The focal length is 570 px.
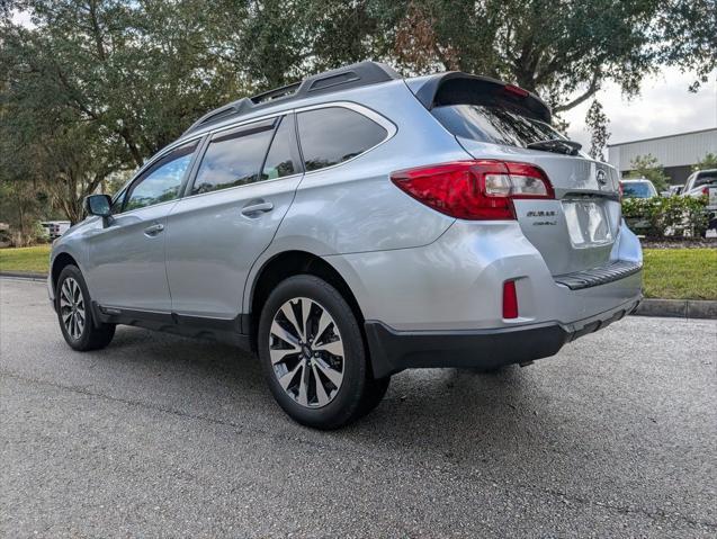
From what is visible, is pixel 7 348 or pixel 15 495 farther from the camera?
pixel 7 348

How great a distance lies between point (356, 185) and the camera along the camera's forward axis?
9.45 feet

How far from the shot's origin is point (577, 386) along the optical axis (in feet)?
12.6

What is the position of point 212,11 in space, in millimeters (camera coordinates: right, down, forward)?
(-3013, -5307, 11688)

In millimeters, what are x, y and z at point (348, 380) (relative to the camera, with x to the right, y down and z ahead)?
(-52, 577, 2938)

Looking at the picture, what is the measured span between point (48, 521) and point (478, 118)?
2.73 meters

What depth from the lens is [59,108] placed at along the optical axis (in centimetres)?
1526

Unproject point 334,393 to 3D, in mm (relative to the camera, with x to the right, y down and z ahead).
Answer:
(-127, 664, 3043)

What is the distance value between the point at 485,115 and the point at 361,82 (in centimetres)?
73

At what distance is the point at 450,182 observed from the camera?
2592 millimetres

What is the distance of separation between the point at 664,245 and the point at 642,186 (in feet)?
22.9

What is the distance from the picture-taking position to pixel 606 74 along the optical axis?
11.7 m

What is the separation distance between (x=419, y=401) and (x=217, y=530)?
169 cm

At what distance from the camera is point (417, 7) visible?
9.20 m

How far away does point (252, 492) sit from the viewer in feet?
8.27

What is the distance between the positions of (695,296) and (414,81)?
485 centimetres

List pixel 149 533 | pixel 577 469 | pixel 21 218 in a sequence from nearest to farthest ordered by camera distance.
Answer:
pixel 149 533 → pixel 577 469 → pixel 21 218

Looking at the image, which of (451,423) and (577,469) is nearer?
(577,469)

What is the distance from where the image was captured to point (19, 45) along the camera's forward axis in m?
14.6

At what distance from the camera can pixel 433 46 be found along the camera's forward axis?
9.39 meters

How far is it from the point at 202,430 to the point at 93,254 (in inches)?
94.6

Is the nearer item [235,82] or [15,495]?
[15,495]

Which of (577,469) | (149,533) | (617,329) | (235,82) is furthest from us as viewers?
(235,82)
